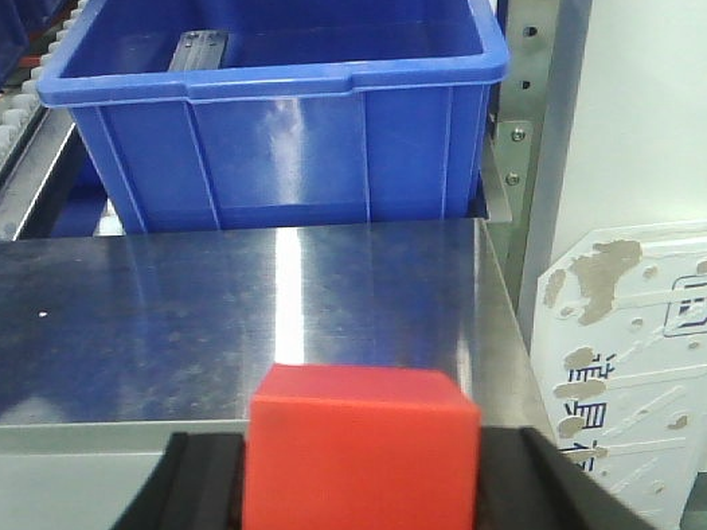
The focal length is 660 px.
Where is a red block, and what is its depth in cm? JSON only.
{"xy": [362, 462], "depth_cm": 9.2}
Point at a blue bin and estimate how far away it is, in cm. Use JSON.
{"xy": [339, 115], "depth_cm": 52.1}
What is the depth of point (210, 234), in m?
0.588
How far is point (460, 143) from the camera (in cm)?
54.8
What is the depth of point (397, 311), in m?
0.490
